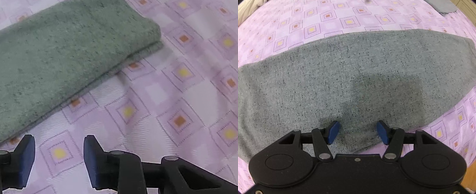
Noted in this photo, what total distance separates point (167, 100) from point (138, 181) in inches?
7.04

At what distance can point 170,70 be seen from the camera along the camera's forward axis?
27.1 centimetres

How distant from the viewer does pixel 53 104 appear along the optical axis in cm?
23.3

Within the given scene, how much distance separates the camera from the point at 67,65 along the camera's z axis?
257mm

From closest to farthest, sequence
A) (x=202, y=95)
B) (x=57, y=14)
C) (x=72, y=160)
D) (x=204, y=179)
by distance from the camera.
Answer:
1. (x=204, y=179)
2. (x=72, y=160)
3. (x=202, y=95)
4. (x=57, y=14)

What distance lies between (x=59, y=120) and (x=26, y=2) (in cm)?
22.3

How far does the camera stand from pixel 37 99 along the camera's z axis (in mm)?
232

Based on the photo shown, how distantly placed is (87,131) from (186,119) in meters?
0.098

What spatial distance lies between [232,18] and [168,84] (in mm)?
148

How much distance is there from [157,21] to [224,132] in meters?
0.162

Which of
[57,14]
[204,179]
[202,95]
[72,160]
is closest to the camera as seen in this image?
[204,179]

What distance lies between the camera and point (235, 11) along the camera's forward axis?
31.1 centimetres

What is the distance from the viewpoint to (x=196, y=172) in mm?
84

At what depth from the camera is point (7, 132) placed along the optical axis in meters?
0.214

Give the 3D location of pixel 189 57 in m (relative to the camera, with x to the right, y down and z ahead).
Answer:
(0.085, -0.044, 0.277)

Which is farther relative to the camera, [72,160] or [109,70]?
[109,70]

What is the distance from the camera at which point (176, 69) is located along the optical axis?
27.0 centimetres

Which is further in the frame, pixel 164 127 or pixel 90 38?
pixel 90 38

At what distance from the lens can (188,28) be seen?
299mm

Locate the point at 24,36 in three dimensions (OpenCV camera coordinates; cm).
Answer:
(-11.6, -7.6, 28.2)

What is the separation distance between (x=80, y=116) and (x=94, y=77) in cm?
4.5

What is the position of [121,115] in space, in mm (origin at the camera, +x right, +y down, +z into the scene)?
(2, 18, 240)

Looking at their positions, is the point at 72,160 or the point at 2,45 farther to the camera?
the point at 2,45
